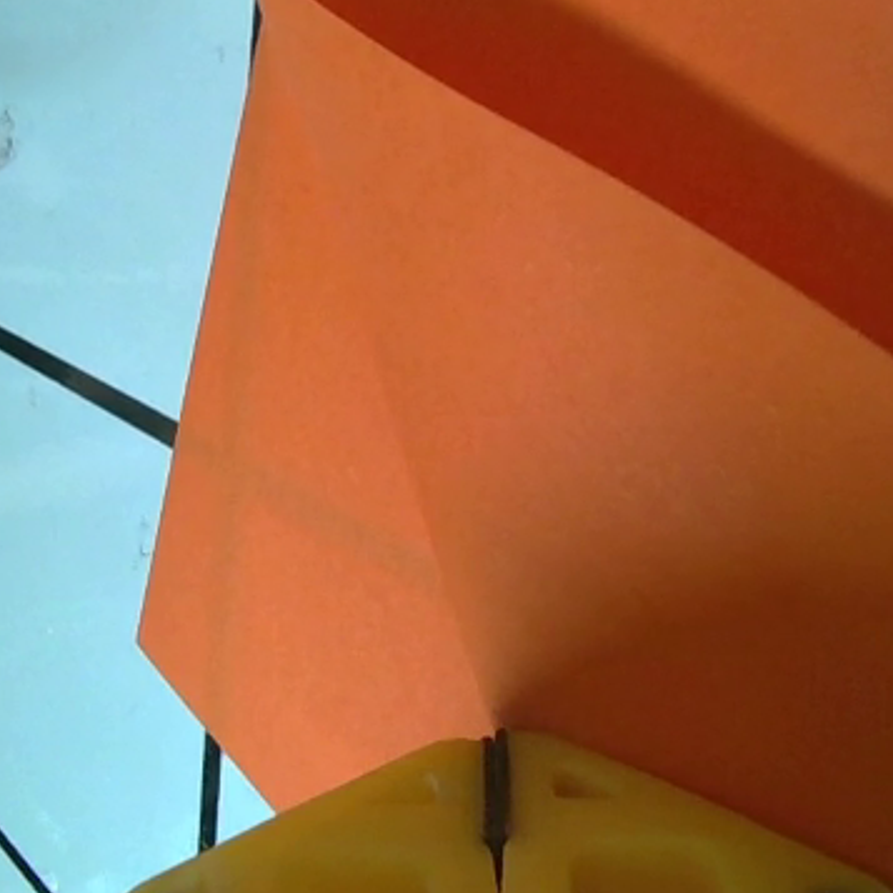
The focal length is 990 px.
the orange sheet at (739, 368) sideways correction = right: 1.6 centimetres
